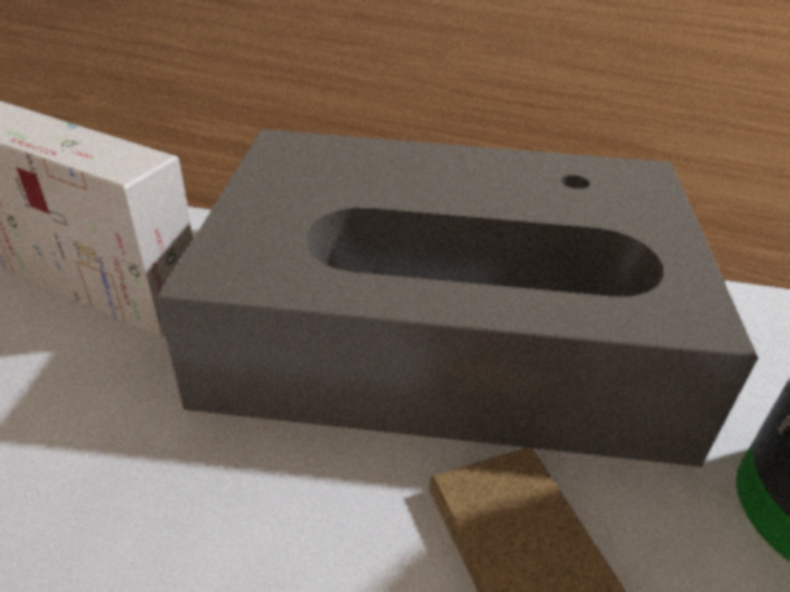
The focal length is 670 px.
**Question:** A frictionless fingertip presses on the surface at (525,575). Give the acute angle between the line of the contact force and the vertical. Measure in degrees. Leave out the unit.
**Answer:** 0

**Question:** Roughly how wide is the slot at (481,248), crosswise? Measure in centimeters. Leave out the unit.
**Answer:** 4.0

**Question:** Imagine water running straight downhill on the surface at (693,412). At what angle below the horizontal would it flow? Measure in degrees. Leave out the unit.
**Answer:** 90

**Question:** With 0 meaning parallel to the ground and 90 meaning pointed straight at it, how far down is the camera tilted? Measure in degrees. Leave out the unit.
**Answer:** 39

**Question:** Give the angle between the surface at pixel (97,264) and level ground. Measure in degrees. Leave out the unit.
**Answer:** 90

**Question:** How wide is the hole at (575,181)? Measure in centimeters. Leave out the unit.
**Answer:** 1.2

